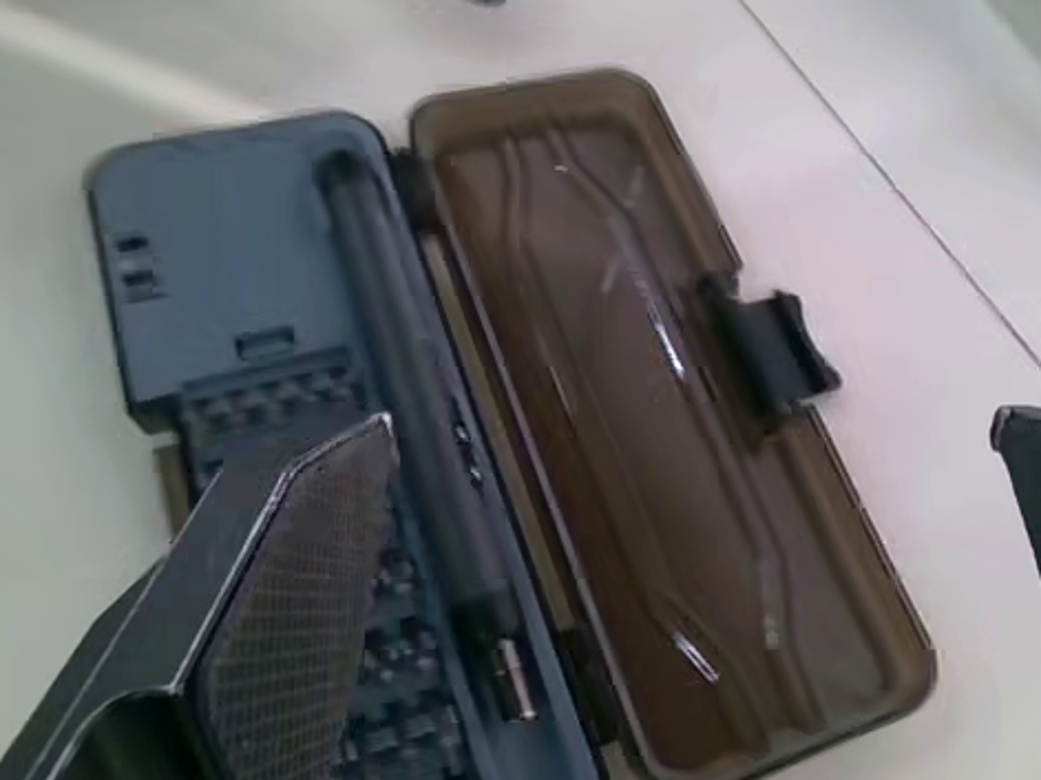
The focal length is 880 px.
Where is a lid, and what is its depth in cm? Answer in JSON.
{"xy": [706, 533], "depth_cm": 23.6}
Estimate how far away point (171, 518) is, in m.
0.219
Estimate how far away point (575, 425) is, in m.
0.243
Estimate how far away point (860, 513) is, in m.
0.248
